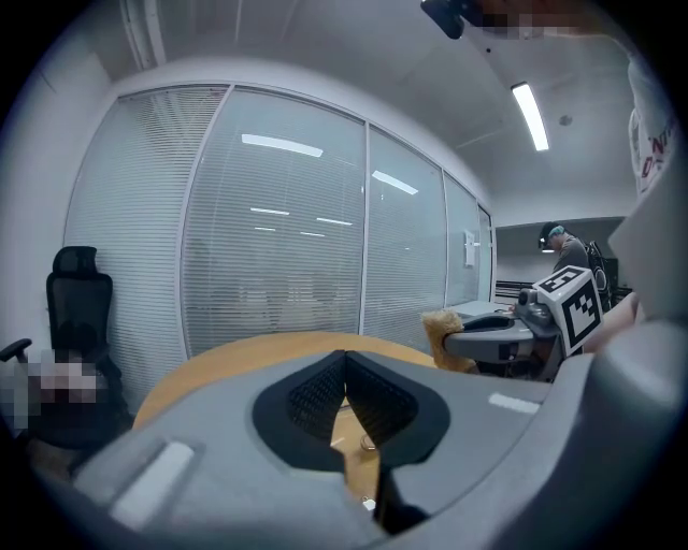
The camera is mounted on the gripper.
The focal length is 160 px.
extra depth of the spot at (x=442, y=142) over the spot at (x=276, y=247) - 812 mm.
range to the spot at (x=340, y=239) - 1020 mm.
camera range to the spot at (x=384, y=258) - 1172 mm.
